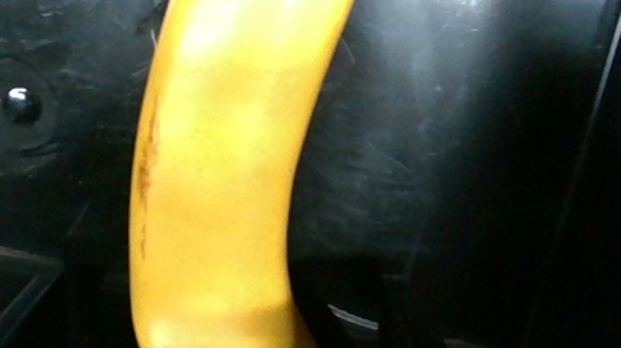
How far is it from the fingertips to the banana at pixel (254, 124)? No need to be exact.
3 in
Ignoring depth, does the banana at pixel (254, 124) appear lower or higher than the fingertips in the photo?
higher
